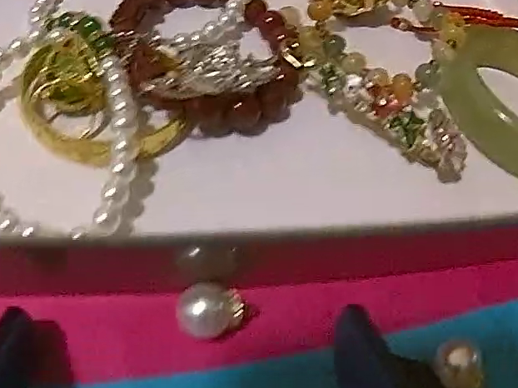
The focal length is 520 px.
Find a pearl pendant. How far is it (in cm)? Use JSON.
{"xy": [208, 308], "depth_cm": 12.0}
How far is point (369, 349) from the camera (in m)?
0.094
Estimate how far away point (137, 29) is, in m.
0.200
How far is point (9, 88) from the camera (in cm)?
17.5
